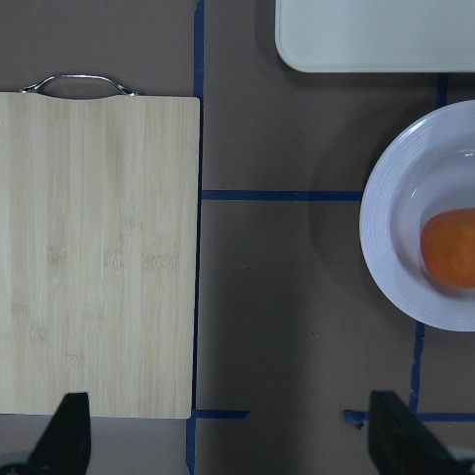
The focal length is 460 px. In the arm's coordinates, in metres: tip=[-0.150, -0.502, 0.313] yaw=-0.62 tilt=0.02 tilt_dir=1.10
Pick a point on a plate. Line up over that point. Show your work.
Plate: pixel (442, 165)
Going straight down, the gripper lands at: (205, 265)
Gap right in the image ≈ 0.238 m
Gap up in the image ≈ 0.097 m
Image right, in the arm's axes = (cos(yaw), sin(yaw)) = (cos(-0.62), sin(-0.62)) = (0.814, -0.581)
Image up, in the arm's axes = (-sin(yaw), cos(yaw)) = (0.581, 0.814)
Move = gap right × image right + gap up × image up = 0.238 × (0.814, -0.581) + 0.097 × (0.581, 0.814) = (0.250, -0.059) m
Goal = tip + move = (-0.150, -0.502) + (0.250, -0.059) = (0.100, -0.561) m
Length of the move = √(0.250² + (-0.059)²) = 0.257 m
Lined up already (within 0.02 m)? 0.257 ≥ 0.02, so no
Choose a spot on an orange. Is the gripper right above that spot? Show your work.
Orange: pixel (460, 239)
Going straight down, the gripper lands at: (205, 265)
Gap right in the image ≈ 0.230 m
Gap up in the image ≈ 0.028 m
Image right, in the arm's axes = (cos(yaw), sin(yaw)) = (cos(-0.62), sin(-0.62)) = (0.814, -0.581)
Image up, in the arm's axes = (-sin(yaw), cos(yaw)) = (0.581, 0.814)
Move = gap right × image right + gap up × image up = 0.230 × (0.814, -0.581) + 0.028 × (0.581, 0.814) = (0.203, -0.111) m
Goal = tip + move = (-0.150, -0.502) + (0.203, -0.111) = (0.053, -0.613) m
Length of the move = √(0.203² + (-0.111)²) = 0.231 m
Lined up (within 0.02 m)? 0.231 ≥ 0.02, so no
